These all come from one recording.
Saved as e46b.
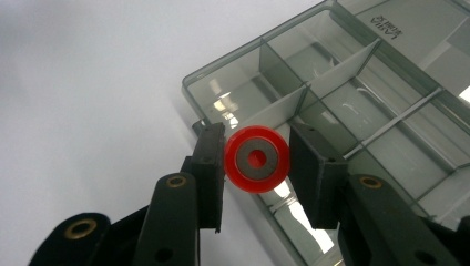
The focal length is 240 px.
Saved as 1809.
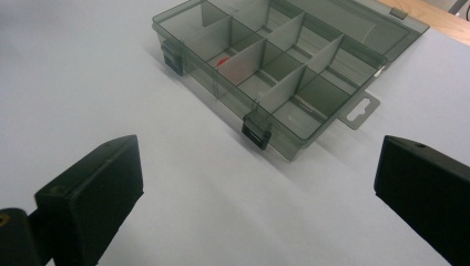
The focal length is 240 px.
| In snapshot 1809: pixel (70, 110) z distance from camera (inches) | 9.0 |
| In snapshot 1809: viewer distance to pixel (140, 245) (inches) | 6.8 |
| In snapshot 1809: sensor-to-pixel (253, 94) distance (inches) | 9.7 |
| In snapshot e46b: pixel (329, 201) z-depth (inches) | 2.8 |
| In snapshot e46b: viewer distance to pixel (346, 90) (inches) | 7.5 |
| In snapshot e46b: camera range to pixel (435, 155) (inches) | 6.6 |
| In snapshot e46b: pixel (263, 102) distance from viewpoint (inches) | 7.5 |
